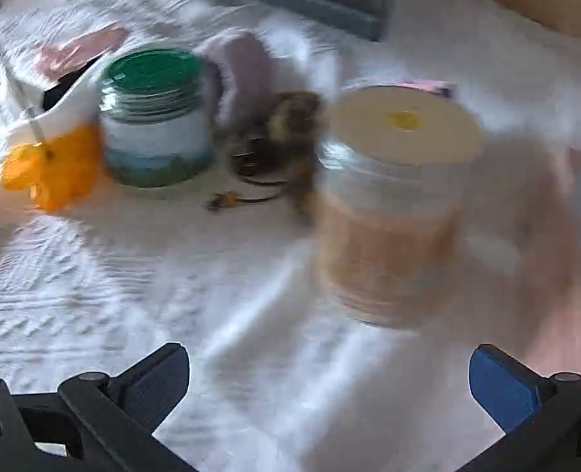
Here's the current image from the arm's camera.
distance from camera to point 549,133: 12.1 in
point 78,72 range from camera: 11.7 in
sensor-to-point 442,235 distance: 8.5 in
